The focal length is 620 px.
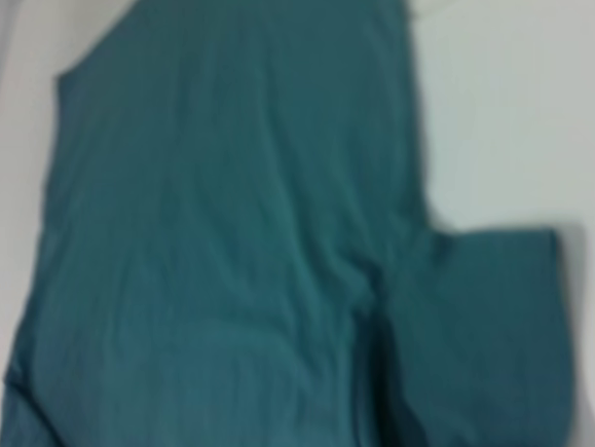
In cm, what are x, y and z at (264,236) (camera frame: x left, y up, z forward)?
(2.4, -1.0, 44.9)

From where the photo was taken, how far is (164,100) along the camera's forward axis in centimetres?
63.3

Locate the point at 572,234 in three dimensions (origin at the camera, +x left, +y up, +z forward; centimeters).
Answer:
(-12.8, -0.5, 29.2)

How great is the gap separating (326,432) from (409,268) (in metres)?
0.102

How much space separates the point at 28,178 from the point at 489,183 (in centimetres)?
70.2

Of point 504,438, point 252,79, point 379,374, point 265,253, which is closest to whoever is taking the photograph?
point 504,438

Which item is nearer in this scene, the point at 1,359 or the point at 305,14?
the point at 305,14

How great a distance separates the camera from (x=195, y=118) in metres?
0.576

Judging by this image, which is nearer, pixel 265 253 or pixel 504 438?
pixel 504 438

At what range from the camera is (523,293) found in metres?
0.298

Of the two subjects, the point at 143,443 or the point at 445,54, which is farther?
the point at 143,443

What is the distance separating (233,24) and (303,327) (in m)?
0.322

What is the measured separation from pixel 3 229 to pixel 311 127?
1.931 ft

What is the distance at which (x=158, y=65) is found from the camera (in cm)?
67.0

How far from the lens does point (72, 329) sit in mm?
619

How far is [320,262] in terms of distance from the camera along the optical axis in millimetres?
398

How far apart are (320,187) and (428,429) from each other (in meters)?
0.176

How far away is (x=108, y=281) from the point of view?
598 mm

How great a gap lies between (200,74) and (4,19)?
2.442 feet

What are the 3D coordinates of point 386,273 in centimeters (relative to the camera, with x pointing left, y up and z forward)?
(-5.1, -2.9, 35.2)

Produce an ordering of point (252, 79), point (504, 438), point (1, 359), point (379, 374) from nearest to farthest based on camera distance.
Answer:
point (504, 438) → point (379, 374) → point (252, 79) → point (1, 359)

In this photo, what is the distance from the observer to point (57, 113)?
0.848 m

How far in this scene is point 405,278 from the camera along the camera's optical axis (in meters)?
0.346
